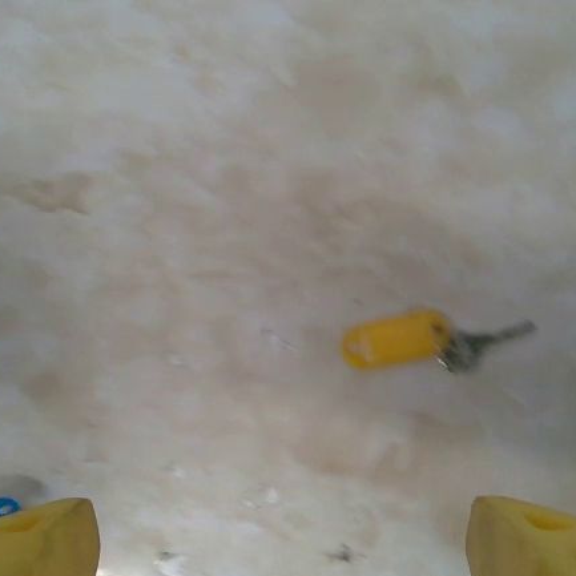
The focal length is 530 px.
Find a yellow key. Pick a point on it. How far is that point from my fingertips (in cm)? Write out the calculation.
Where the fingertips would meet: pixel (283, 522), depth ≈ 9.3 cm
Yellow key: pixel (417, 335), depth ≈ 23.2 cm
Ahead = object depth - fingertip depth = 23.2 - 9.3 = 13.9 cm
Right of the fingertips ≈ 6.0 cm
Down from the fingertips ≈ -3.0 cm
Total distance = sqrt(ahead^2 + right^2 + down^2) = sqrt(13.9^2 + 6.0^2 + (-3.0)^2) = 15.4 cm
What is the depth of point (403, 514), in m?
0.22
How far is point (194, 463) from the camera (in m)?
0.25
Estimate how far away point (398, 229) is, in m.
0.25
